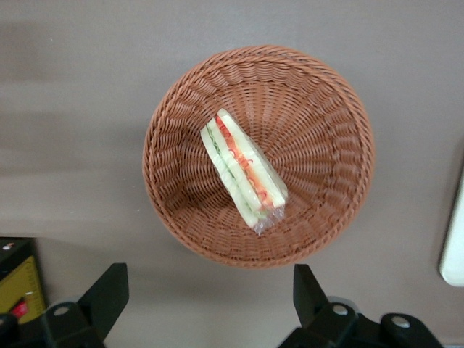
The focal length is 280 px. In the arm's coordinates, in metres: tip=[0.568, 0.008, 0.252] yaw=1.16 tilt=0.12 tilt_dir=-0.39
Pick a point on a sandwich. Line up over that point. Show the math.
Sandwich: at (242, 171)
Going straight down, the gripper lands at: (221, 182)
Error right in the image: about 0.024 m
Error up in the image: about 0.014 m
Image right, in the arm's axes = (cos(yaw), sin(yaw)) = (cos(1.16), sin(1.16)) = (0.399, 0.917)
Image up, in the arm's axes = (-sin(yaw), cos(yaw)) = (-0.917, 0.399)
Move = error right * image right + error up * image up = 0.024 * (0.399, 0.917) + 0.014 * (-0.917, 0.399) = (-0.003, 0.028) m
New position = tip + move = (0.568, 0.008) + (-0.003, 0.028) = (0.565, 0.036) m
Length of the move = sqrt((-0.003)^2 + 0.028^2) = 0.028 m
Lined up already (within 0.02 m)? 0.028 >= 0.02, so no
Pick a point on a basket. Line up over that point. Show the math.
Basket: at (318, 145)
Going straight down, the gripper lands at: (221, 182)
Error right in the image: about 0.133 m
Error up in the image: about 0.027 m
Image right, in the arm's axes = (cos(yaw), sin(yaw)) = (cos(1.16), sin(1.16)) = (0.399, 0.917)
Image up, in the arm's axes = (-sin(yaw), cos(yaw)) = (-0.917, 0.399)
Move = error right * image right + error up * image up = 0.133 * (0.399, 0.917) + 0.027 * (-0.917, 0.399) = (0.028, 0.133) m
New position = tip + move = (0.568, 0.008) + (0.028, 0.133) = (0.596, 0.141) m
Length of the move = sqrt(0.028^2 + 0.133^2) = 0.136 m
Lined up already (within 0.02 m)? 0.136 >= 0.02, so no
